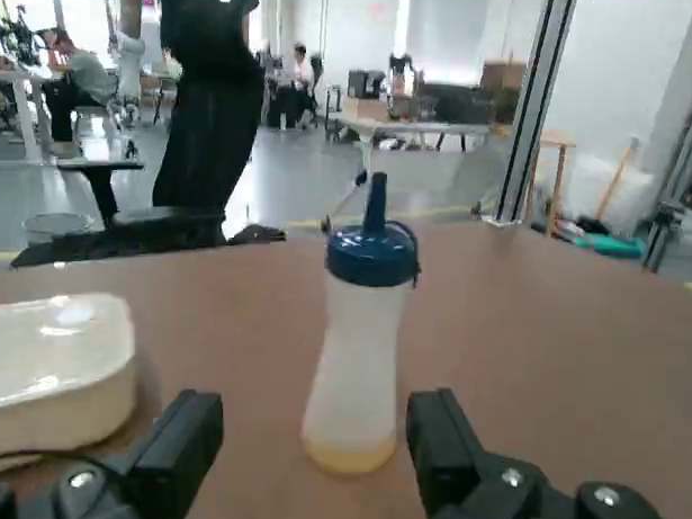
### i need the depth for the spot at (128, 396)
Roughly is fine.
Maybe 0.3 m.

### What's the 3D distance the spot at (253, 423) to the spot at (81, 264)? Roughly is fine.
Roughly 0.4 m in a straight line.

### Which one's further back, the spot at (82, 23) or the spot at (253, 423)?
I'd go with the spot at (82, 23).

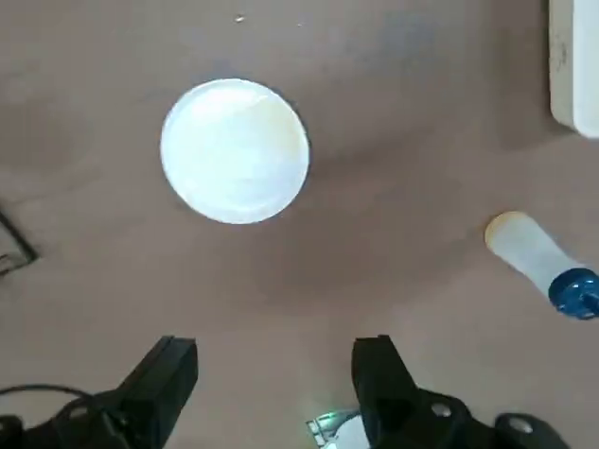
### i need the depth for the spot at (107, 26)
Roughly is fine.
Maybe 0.4 m.

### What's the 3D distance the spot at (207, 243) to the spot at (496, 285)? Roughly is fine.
Roughly 0.5 m in a straight line.

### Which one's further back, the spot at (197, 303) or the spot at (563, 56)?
I'd go with the spot at (197, 303).

